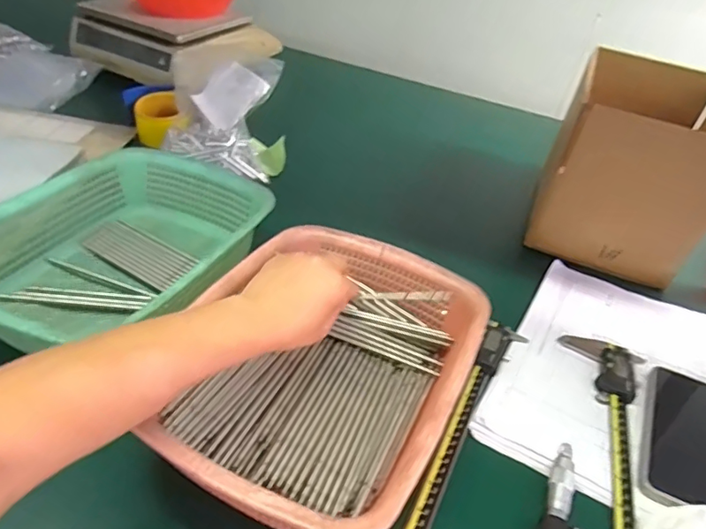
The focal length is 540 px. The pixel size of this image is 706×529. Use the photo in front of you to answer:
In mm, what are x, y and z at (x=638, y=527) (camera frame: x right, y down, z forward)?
(213, 198, 411)

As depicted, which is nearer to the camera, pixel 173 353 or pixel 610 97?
pixel 173 353

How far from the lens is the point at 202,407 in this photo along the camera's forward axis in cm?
42.9

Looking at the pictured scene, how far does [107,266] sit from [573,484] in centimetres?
50.3

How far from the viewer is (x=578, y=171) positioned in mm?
641

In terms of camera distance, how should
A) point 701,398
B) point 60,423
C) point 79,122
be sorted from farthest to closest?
point 79,122 > point 701,398 > point 60,423

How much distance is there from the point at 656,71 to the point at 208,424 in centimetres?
72.9

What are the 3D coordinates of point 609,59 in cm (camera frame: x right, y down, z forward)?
(34.3, -27.4, 76.0)

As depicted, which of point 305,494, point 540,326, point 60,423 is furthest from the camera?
point 540,326

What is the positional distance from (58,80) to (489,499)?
871 millimetres

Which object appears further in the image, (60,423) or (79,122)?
(79,122)

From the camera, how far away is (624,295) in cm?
65.2

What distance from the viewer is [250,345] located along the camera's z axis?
0.37 meters

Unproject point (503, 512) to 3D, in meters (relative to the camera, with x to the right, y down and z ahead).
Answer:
(0.114, 0.191, 0.415)

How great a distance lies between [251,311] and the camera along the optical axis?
1.262ft

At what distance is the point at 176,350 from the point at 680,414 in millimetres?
719

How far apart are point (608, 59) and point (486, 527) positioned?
0.64 meters

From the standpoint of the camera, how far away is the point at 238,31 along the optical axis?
1.00m

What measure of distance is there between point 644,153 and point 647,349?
21.0cm

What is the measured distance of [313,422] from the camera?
0.44 m

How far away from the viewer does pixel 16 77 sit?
0.88 meters

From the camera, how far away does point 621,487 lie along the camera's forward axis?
441 mm

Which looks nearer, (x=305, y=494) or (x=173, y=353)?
(x=173, y=353)
